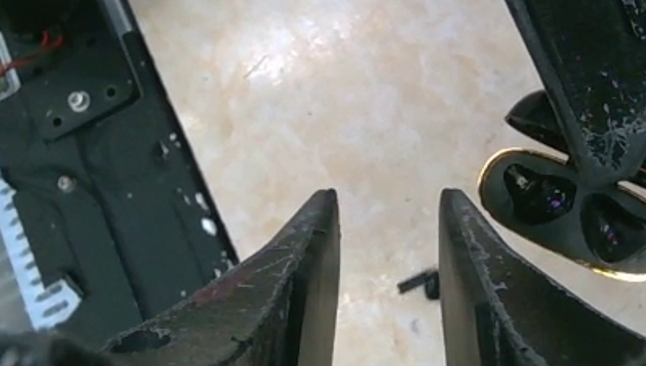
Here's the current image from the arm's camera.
depth separation point (178, 345) to point (243, 28) ... 39.1 centimeters
camera range to point (46, 276) ... 46.5 centimeters
point (39, 39) depth beyond point (352, 342) ... 6.4 centimeters
range to point (123, 203) ... 46.4 centimeters
point (314, 125) depth estimate ... 44.4 centimeters
point (314, 125) distance from point (46, 276) ... 19.1 centimeters
